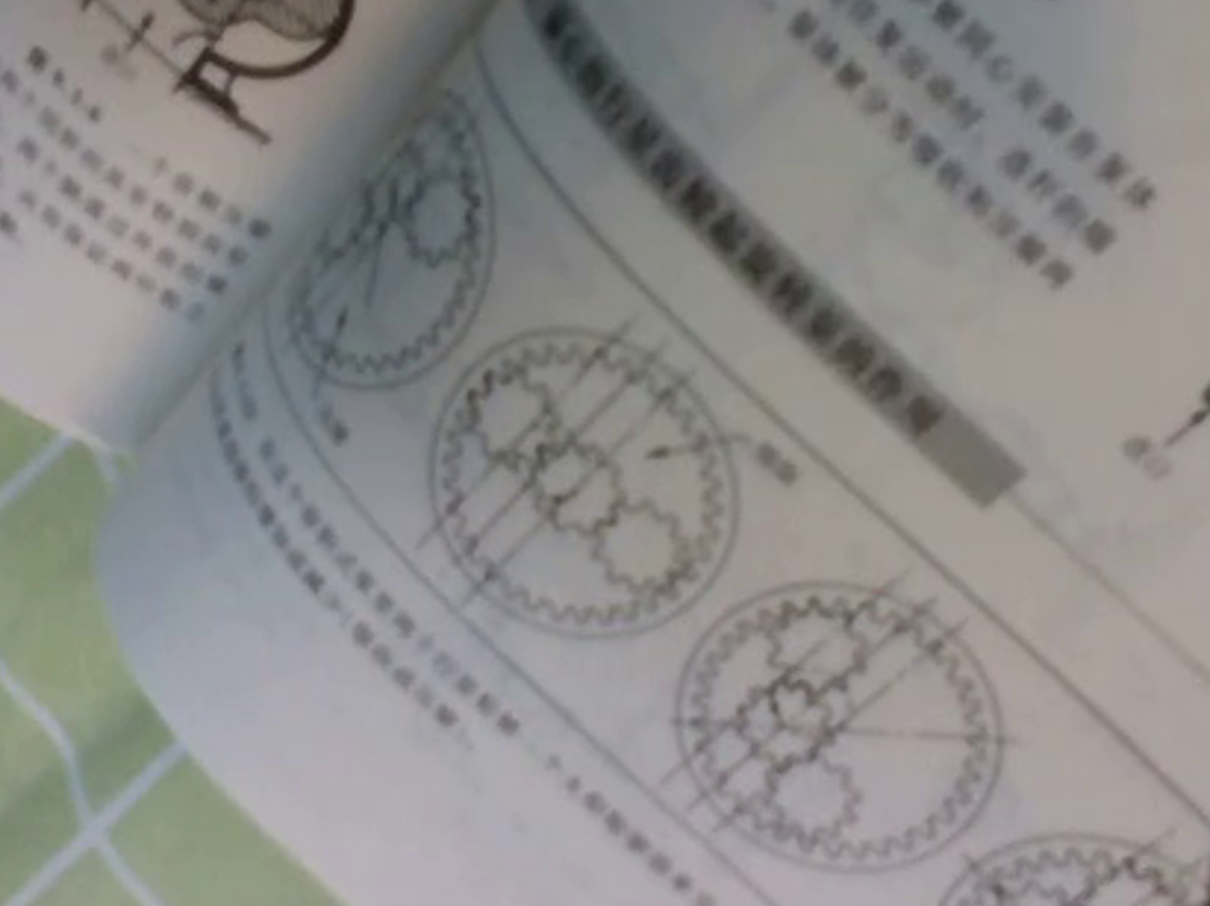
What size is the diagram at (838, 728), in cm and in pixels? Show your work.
True size ≈ 3.6 cm
Edges: (678, 728), (999, 728)
Size in the image = 999 - 678 = 321 px
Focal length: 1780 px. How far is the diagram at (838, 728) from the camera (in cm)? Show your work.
Depth = focal length * true size / size in the image = 1780 * 3.6 / 321 = 20.0 cm
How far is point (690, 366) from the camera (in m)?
0.190
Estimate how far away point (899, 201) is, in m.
0.179
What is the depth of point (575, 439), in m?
0.197
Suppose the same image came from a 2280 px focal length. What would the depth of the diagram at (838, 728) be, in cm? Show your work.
Depth = focal length * true size / size in the image = 2280 * 3.6 / 321 = 25.6 cm
